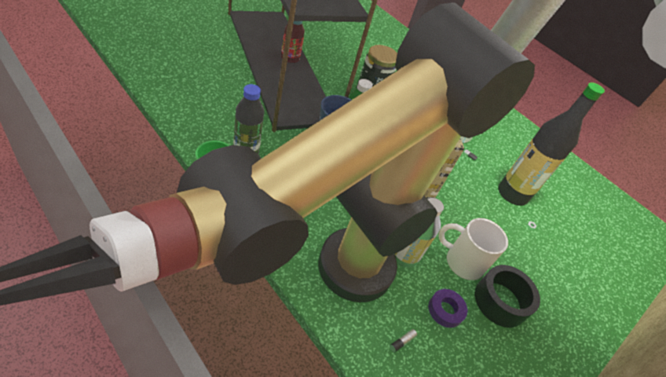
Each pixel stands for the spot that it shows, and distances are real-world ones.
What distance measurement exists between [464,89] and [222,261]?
30.0 centimetres

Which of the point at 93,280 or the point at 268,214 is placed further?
the point at 268,214

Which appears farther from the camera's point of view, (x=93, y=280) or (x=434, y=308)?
(x=434, y=308)

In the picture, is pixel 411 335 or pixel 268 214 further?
pixel 411 335

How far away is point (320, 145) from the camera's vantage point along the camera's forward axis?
18.62 inches

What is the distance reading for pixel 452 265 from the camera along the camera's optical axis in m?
0.86

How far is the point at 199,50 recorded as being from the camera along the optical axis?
1.15 meters

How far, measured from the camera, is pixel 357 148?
1.555 feet

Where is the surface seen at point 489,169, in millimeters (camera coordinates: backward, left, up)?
(-1084, -376, 46)

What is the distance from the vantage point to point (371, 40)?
136.3 cm

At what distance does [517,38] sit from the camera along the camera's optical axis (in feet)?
2.54

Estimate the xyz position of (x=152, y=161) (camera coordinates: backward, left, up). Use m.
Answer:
(-1.714, 0.685, 0.103)

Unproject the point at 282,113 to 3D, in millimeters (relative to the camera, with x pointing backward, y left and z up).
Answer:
(-1037, 116, 172)

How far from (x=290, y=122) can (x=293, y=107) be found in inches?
2.16

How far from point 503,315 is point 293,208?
1.620 ft

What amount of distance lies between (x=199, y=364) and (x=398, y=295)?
17.35 inches

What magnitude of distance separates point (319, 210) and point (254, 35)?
59.8cm

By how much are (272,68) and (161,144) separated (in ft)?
2.73

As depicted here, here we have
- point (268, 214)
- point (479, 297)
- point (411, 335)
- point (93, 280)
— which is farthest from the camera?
point (479, 297)

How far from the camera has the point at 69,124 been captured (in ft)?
5.73

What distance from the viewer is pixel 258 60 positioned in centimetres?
115.3

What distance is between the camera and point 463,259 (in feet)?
2.71

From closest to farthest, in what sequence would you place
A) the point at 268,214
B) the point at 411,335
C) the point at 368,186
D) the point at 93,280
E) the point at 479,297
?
the point at 93,280, the point at 268,214, the point at 368,186, the point at 411,335, the point at 479,297
